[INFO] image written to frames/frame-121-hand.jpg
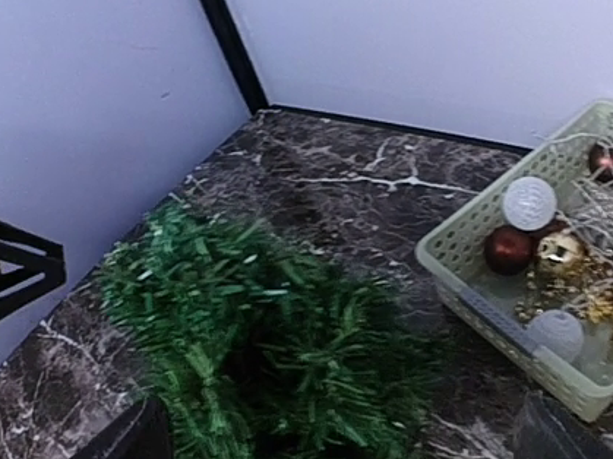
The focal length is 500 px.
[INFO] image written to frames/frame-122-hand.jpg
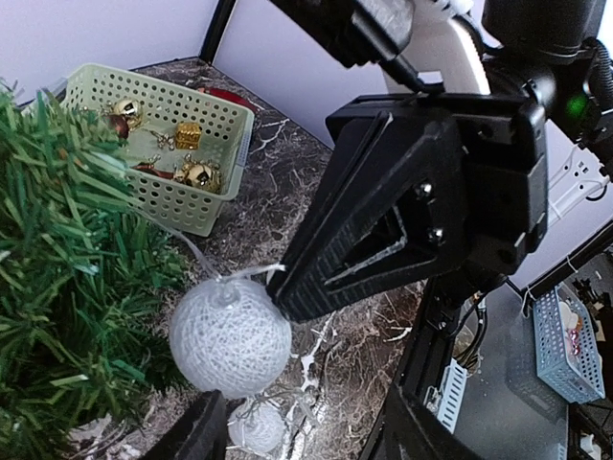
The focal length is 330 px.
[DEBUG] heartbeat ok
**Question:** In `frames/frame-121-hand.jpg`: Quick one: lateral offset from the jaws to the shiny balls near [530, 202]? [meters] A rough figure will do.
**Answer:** The TCP must translate sideways to align with the shiny balls near [530, 202], by 0.17 meters right.

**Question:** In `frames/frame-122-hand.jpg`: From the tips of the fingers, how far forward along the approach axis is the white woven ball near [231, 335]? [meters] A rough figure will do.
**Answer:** Measured along the approach axis, the fingertips are short of the white woven ball near [231, 335] by 0.02 meters.

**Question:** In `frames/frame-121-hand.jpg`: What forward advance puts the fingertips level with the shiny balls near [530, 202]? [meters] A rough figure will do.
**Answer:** Ignoring sideways offset, the shiny balls near [530, 202] are ahead of the fingertips along the gripper's pointing direction by 0.32 meters.

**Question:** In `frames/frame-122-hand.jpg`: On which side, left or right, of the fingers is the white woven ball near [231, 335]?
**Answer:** The white woven ball near [231, 335] lies to the gripper's left.

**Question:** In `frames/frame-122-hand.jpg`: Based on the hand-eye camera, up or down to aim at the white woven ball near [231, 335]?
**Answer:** In the wrist camera frame, the gripper points at the white woven ball near [231, 335] by going up.

